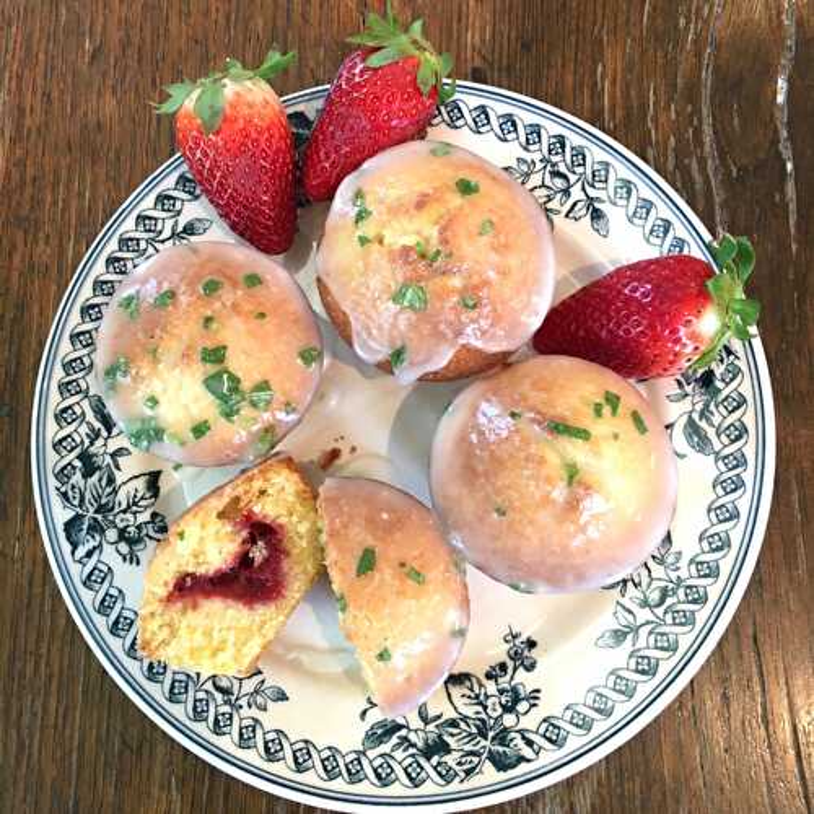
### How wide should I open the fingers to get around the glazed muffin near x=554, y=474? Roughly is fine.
approximately 3 inches

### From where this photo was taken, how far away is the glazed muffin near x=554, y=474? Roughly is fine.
approximately 13 inches

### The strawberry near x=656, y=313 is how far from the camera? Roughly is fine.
approximately 14 inches

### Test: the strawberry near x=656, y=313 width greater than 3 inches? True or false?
false

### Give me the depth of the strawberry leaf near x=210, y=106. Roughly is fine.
approximately 14 inches

